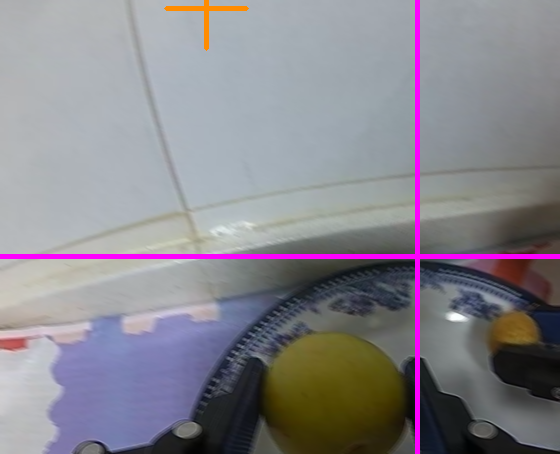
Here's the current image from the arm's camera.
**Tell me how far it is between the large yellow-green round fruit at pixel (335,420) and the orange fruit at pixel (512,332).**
My estimate is 0.092 m.

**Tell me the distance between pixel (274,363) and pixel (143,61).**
I get 0.127 m.

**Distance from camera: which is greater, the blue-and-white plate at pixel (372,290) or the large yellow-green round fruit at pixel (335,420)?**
It's the blue-and-white plate.

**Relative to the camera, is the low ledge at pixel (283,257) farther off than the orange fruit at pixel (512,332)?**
yes

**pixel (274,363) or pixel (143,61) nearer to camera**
That would be pixel (274,363).

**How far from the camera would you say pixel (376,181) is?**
0.176 m.

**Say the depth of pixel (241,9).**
Approximately 0.115 m.

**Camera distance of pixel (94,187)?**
I'd estimate 0.156 m.

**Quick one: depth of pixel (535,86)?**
Looks like 0.139 m.

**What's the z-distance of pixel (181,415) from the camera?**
It's roughly 0.147 m from the lens.

